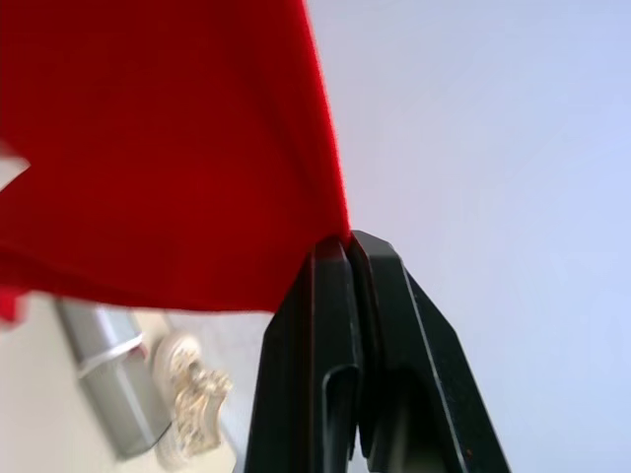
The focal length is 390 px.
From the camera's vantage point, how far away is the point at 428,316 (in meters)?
0.066

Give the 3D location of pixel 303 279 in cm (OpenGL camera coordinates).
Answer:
(-0.2, -0.9, -7.4)

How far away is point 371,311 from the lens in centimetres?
6.5

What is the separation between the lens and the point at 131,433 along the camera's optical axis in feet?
1.412

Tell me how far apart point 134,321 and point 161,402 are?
9.8 cm

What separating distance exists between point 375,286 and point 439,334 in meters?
0.013

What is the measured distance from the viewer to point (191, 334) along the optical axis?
576mm

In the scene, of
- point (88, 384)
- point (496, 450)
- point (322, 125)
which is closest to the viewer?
point (496, 450)

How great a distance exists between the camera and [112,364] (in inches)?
16.99

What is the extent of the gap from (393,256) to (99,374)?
0.466 metres

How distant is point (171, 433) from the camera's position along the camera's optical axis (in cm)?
44.1

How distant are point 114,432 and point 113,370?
0.066 metres

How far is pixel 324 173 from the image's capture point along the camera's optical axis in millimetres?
83

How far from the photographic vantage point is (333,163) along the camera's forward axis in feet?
0.266

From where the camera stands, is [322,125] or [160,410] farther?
[160,410]

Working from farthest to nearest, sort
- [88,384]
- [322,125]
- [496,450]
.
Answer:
[88,384] → [322,125] → [496,450]

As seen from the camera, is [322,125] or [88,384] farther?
[88,384]

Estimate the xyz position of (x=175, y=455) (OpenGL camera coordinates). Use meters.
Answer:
(-0.164, -0.260, -0.447)

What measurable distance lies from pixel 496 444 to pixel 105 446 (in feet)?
1.523

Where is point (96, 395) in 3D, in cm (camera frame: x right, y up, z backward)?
(-23.9, -17.6, -41.6)

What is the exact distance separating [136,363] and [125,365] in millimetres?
12

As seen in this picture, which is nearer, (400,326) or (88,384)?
(400,326)

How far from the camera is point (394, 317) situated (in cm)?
6.3
